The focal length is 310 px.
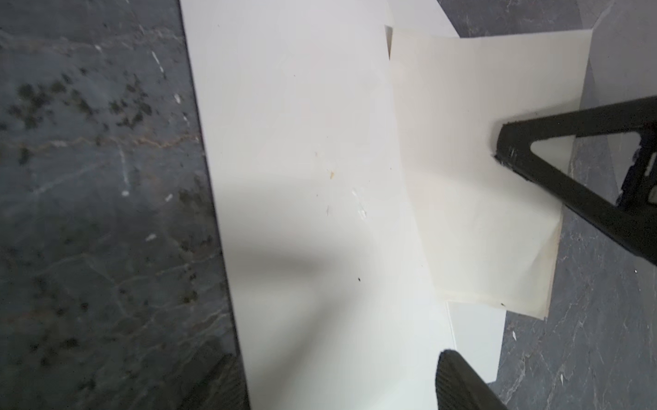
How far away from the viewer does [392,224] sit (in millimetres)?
148

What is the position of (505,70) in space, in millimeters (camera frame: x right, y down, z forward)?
(90, -64, 153)

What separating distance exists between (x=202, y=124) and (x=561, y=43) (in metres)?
0.17

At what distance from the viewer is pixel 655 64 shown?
16.28 inches

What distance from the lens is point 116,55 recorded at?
92mm

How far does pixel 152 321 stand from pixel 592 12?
666 millimetres

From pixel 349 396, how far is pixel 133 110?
4.72 inches

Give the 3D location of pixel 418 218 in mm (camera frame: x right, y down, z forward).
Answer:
(47, 6, 159)

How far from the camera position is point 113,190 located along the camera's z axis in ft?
0.29

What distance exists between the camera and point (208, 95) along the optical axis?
106 mm

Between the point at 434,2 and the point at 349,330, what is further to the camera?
the point at 434,2

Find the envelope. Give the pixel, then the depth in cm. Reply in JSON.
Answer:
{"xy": [304, 177], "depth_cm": 12.3}

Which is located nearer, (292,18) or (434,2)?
(292,18)

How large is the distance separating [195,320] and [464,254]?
130mm

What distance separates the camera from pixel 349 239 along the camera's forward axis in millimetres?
132

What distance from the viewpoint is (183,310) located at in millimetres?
94

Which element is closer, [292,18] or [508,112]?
[292,18]

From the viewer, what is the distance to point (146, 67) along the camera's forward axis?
9.6 centimetres

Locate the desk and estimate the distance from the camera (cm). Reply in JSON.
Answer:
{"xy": [40, 177], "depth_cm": 8.0}
